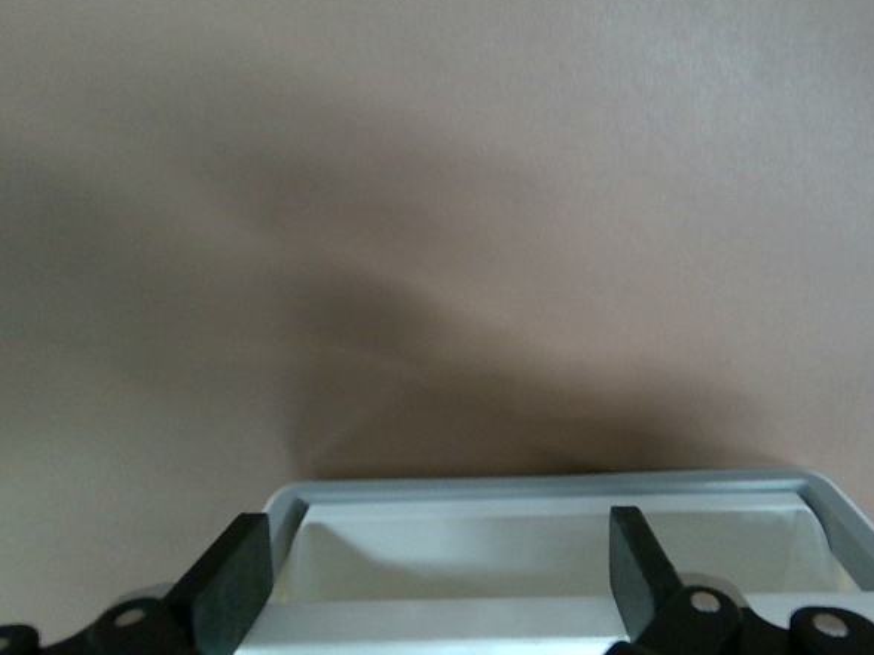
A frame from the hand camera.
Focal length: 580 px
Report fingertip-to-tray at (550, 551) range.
14.2cm.
